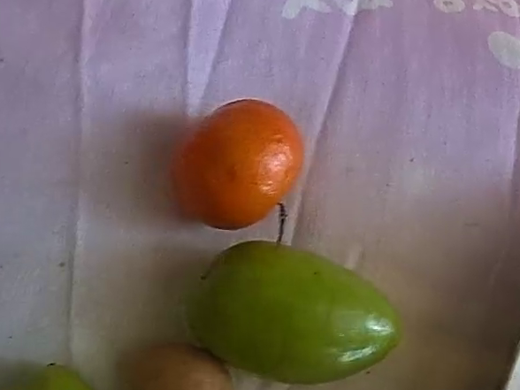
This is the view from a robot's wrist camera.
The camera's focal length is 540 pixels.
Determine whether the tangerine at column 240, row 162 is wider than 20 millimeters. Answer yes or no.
Yes
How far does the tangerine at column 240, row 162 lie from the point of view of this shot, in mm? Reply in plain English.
Somewhere near 134 millimeters.
